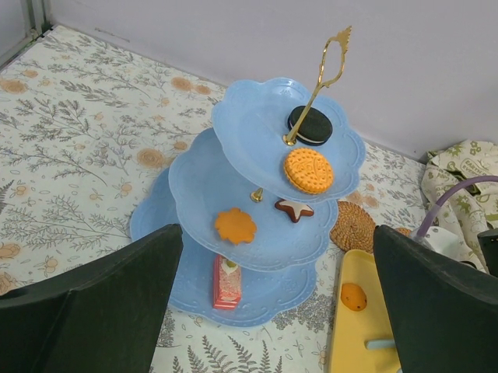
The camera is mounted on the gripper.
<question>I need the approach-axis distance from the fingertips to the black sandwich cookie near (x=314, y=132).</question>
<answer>17.6 centimetres</answer>
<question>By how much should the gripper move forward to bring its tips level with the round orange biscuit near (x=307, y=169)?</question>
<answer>12.6 centimetres</answer>
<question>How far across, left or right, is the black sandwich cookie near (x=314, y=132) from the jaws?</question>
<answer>right: 3.3 centimetres</answer>
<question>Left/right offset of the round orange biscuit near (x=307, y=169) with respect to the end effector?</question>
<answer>right: 2.4 centimetres</answer>
